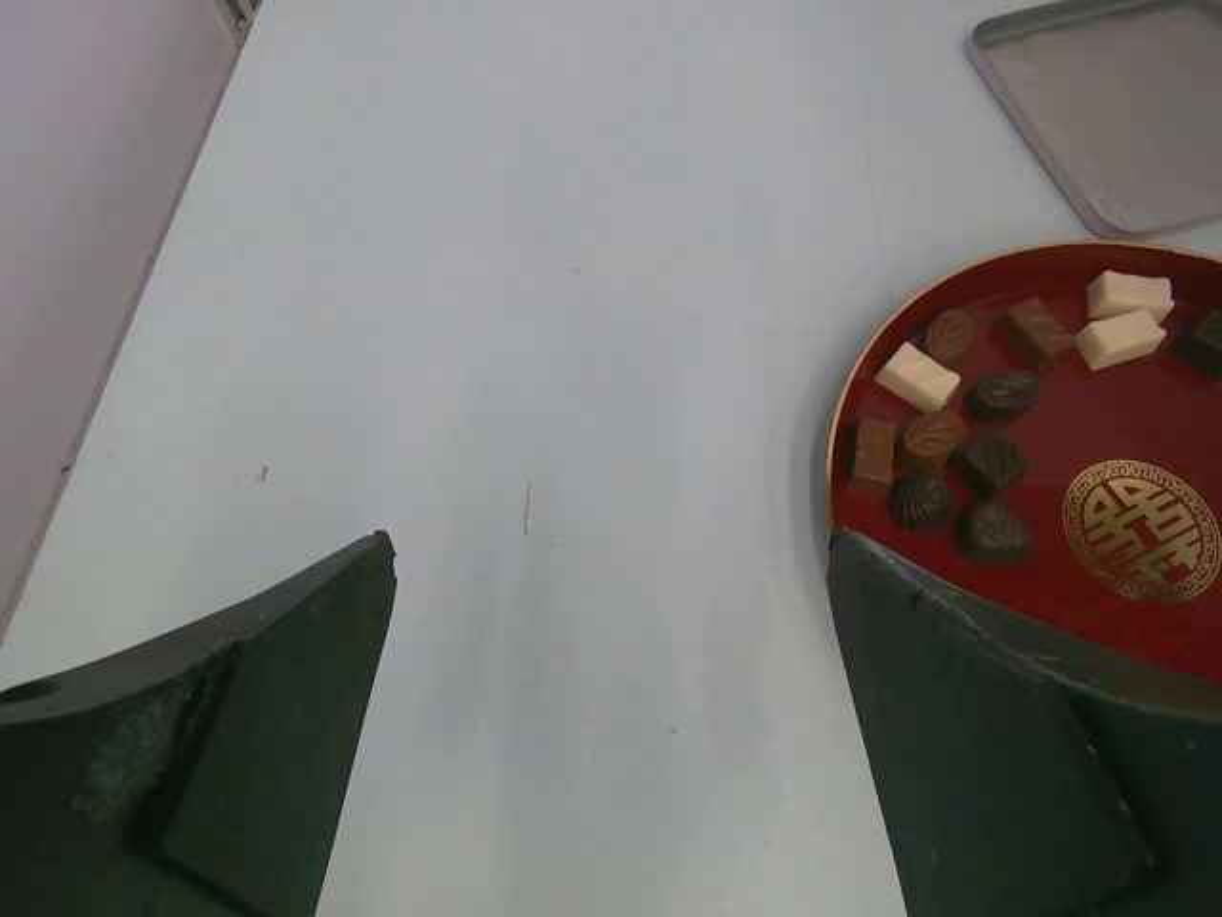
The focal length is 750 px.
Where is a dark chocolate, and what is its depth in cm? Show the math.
Location: (1003, 392)
Endpoints: (967, 396), (1037, 396)
Span in pixels = 1037 − 967 = 70 px
True span ≈ 3.3 cm
Depth = focal length × true span ÷ span in pixels = 750 × 3.3 ÷ 70 = 35.4 cm
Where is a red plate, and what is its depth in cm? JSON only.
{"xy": [1121, 440], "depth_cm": 36.5}
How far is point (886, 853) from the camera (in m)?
0.299
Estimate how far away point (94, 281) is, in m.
0.449
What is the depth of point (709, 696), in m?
0.327
